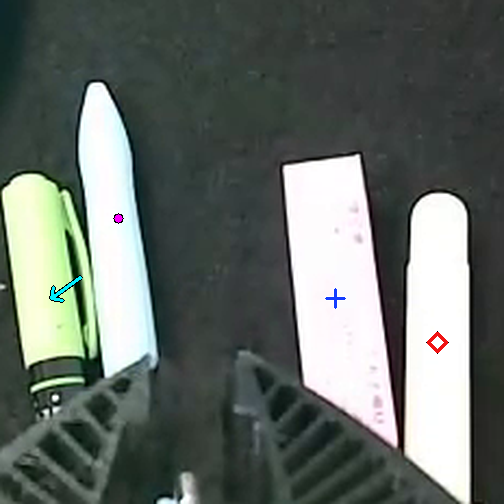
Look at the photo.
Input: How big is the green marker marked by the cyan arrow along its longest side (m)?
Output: 0.046m.
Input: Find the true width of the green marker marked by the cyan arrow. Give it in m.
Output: 0.016m.
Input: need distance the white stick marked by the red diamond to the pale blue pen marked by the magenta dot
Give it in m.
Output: 0.070m.
